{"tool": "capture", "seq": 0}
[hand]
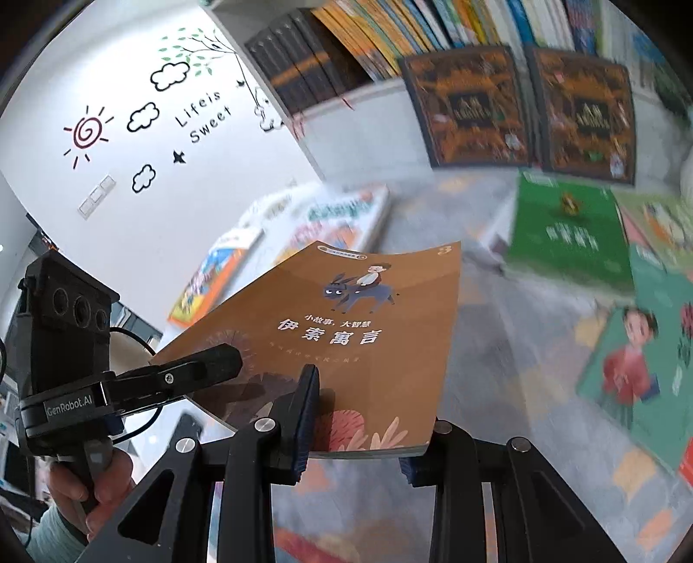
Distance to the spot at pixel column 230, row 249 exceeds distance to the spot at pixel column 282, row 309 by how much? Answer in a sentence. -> The gap is 39.5 cm.
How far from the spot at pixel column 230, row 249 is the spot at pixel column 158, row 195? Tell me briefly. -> Looks like 105.4 cm.
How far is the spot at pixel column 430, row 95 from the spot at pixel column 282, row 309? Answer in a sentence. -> It's about 42.3 cm.
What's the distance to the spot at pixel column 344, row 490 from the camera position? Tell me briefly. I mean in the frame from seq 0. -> Roughly 19.1 cm from the viewpoint.
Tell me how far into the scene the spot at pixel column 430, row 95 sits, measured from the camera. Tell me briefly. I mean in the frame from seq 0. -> Roughly 32.2 cm from the viewpoint.
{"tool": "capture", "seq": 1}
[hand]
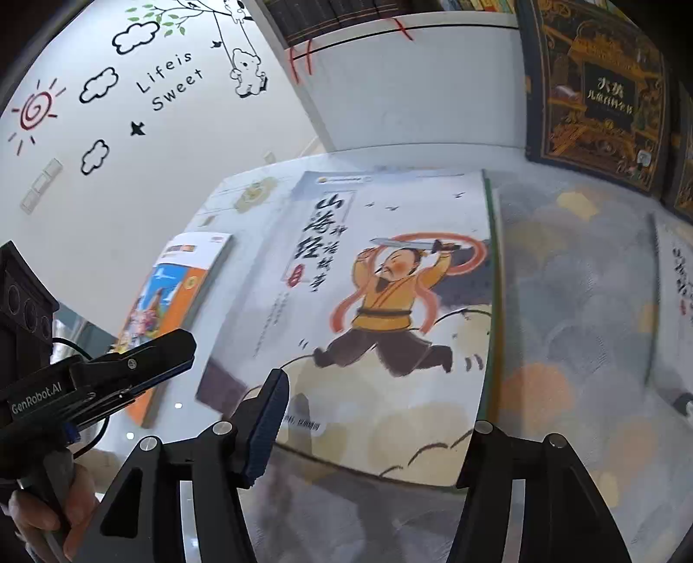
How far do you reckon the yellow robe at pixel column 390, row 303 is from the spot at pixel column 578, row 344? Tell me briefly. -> 13.4 cm
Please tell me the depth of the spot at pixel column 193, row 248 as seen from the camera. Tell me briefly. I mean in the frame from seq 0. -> Roughly 132.5 cm from the viewpoint.
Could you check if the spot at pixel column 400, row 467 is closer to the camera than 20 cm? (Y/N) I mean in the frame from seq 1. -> Y
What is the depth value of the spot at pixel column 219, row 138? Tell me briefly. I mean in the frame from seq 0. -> Somewhere near 132.3 cm.
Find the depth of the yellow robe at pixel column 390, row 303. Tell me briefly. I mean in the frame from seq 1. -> Approximately 13.3 cm.
